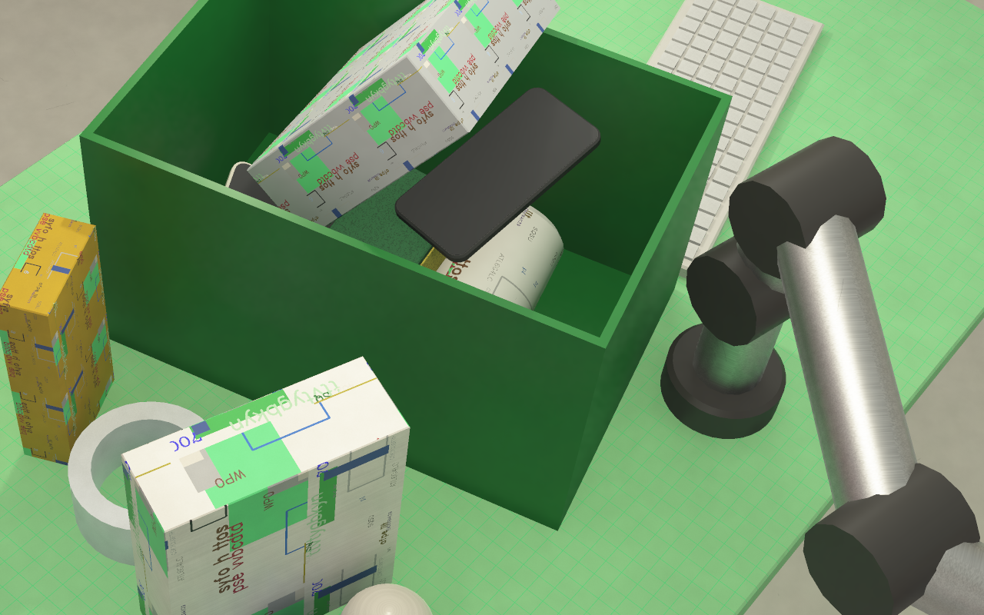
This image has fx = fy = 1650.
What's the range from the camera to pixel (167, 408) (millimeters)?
1178 mm.
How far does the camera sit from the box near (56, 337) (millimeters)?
1086 mm.
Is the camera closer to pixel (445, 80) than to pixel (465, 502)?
Yes.
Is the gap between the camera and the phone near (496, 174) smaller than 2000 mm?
Yes.
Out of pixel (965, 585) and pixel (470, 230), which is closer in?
Pixel (965, 585).
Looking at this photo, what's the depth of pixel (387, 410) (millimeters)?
1019 mm.
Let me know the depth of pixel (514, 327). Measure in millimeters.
1056 mm.
